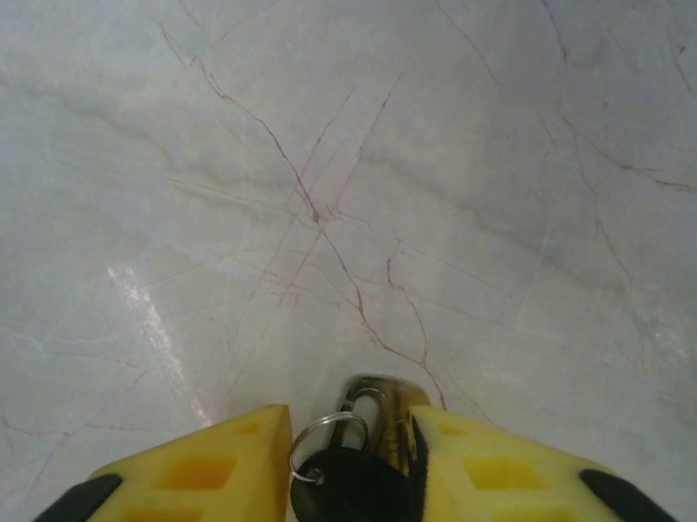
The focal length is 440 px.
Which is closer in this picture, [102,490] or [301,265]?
[102,490]

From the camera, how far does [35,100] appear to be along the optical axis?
0.100 m

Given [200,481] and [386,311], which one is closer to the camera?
[200,481]

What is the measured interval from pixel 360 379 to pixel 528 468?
0.129 feet

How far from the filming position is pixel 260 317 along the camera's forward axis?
0.097m

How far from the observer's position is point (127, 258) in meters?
0.098

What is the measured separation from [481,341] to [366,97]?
0.061 meters

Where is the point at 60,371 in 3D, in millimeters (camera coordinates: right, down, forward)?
(-65, 25, 97)

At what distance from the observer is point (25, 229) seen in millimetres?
98

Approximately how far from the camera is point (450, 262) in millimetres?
98

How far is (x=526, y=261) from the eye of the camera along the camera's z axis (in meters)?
0.098

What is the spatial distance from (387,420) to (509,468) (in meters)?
0.031

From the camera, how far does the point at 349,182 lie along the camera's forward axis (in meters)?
0.099

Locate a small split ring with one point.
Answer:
(322, 442)

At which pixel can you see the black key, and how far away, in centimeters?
[352, 490], 8.5 centimeters

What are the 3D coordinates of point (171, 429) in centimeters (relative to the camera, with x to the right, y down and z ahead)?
(-4.0, 3.8, 9.7)

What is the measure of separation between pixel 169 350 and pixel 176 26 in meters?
0.075

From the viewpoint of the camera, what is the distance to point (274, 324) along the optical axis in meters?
0.097
